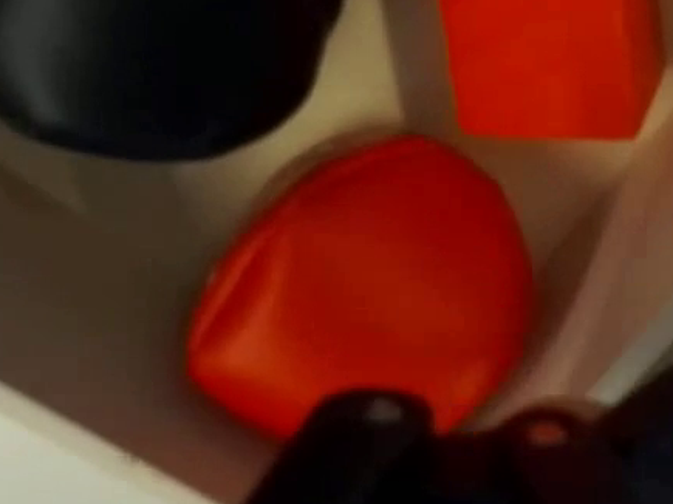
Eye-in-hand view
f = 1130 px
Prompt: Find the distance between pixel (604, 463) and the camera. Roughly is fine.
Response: 11cm

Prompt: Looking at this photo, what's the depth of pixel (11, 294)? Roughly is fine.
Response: 20cm

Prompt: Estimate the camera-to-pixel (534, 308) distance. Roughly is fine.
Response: 21cm

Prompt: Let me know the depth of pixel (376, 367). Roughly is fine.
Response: 19cm

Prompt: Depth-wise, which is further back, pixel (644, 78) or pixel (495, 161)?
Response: pixel (495, 161)

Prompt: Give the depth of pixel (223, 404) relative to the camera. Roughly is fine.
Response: 20cm

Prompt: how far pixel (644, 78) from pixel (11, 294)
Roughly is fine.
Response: 11cm

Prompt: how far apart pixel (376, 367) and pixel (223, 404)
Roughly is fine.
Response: 3cm

